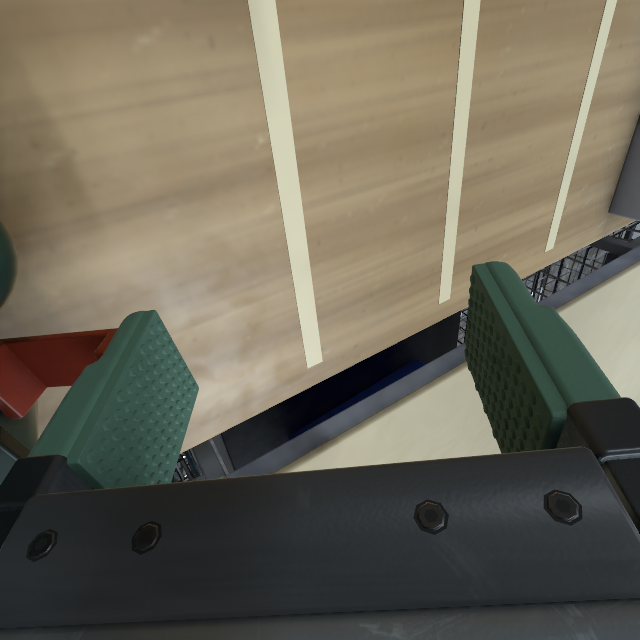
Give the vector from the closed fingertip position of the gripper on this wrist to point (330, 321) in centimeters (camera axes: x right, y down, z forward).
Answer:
(0.8, -0.4, 13.3)

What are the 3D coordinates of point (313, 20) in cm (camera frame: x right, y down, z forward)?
(-0.3, -13.0, 17.5)

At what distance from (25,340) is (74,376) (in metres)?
0.020

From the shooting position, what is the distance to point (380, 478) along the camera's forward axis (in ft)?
0.207

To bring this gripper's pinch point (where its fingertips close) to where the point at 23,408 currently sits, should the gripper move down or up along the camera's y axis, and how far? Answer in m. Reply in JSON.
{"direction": "down", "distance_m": 0.027}

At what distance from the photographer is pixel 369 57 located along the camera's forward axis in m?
0.196

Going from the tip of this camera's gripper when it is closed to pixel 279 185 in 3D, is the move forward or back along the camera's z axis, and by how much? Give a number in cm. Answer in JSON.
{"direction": "forward", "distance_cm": 7.0}

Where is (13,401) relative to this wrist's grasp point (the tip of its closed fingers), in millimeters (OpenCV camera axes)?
(-105, 24, 9)

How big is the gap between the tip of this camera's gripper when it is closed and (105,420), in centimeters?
6.5

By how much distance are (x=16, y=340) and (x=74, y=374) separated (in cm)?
2.1

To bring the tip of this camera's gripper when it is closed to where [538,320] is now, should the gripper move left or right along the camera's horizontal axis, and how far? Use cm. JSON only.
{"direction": "right", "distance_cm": 5.0}

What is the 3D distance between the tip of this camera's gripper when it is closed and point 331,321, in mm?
134

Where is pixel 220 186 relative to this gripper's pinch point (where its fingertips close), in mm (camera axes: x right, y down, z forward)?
(-45, -66, 56)

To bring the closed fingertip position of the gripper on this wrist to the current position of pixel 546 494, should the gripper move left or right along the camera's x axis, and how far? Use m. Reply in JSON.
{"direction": "right", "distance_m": 0.033}

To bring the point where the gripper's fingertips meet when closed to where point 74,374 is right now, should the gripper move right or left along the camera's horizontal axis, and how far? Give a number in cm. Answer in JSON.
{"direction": "left", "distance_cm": 8.7}

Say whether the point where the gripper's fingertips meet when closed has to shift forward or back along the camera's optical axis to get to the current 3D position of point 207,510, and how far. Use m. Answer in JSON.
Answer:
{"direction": "back", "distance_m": 0.067}

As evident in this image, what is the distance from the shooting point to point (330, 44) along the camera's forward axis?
183mm

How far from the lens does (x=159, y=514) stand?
0.213ft

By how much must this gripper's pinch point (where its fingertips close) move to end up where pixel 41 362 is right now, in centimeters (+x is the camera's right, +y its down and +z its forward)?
(-9.8, 1.1, 1.1)

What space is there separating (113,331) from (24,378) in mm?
46
